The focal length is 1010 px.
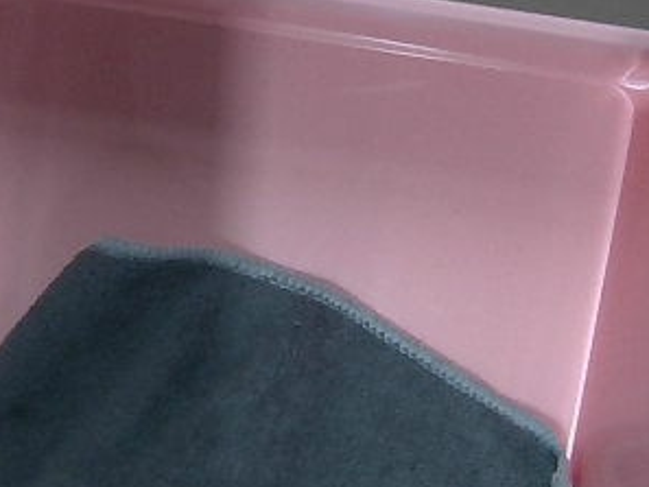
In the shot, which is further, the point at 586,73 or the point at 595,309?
the point at 595,309

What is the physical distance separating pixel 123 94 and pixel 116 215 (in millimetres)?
42

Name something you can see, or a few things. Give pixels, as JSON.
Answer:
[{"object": "pink bin", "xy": [265, 1]}]

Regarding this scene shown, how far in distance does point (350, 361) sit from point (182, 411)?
59 mm

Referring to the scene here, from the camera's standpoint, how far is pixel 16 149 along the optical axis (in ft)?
1.139

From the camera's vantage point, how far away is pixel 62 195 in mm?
350

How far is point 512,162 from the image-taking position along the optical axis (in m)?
0.338

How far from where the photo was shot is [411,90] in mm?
335

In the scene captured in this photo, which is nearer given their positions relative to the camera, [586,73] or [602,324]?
[586,73]

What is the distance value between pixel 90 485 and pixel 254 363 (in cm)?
6.7

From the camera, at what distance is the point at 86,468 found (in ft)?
1.137

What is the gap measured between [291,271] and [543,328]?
88 millimetres

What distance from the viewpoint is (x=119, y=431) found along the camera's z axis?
13.72 inches

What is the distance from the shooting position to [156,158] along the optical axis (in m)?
0.345

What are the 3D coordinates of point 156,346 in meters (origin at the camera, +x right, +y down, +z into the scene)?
(-0.058, 0.035, 0.350)

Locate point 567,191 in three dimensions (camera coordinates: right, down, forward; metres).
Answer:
(0.081, -0.018, 0.339)

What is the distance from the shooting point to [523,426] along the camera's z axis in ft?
1.154
